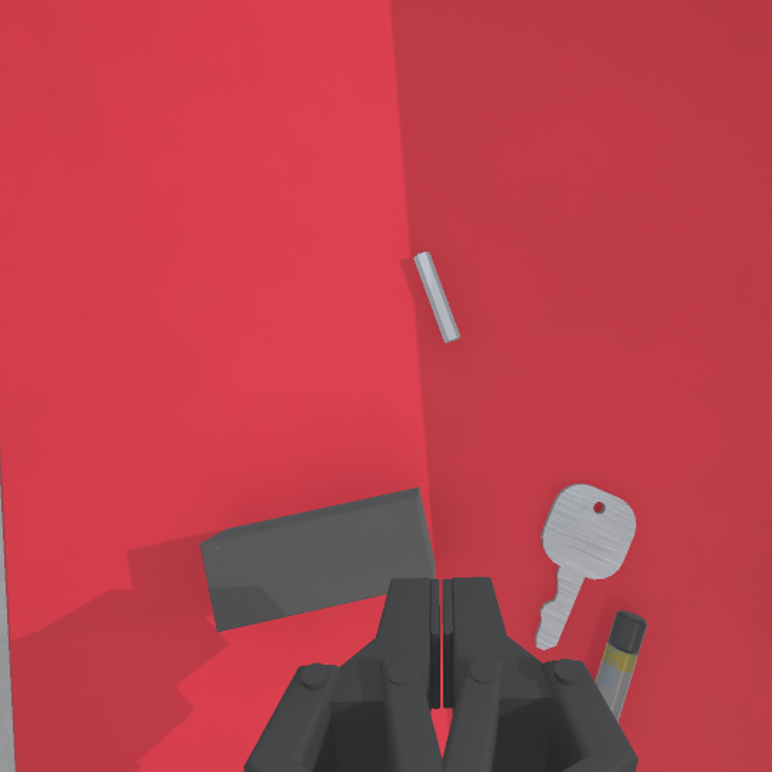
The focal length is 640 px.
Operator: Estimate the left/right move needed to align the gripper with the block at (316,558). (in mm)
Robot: 36 mm to the left.
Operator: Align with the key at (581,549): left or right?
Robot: Right.
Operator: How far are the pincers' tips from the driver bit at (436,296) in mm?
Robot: 103 mm.
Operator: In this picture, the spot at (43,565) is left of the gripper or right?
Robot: Left.
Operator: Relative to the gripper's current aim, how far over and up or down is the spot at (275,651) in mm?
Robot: 54 mm to the left, 59 mm down.
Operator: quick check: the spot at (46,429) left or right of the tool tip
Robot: Left.
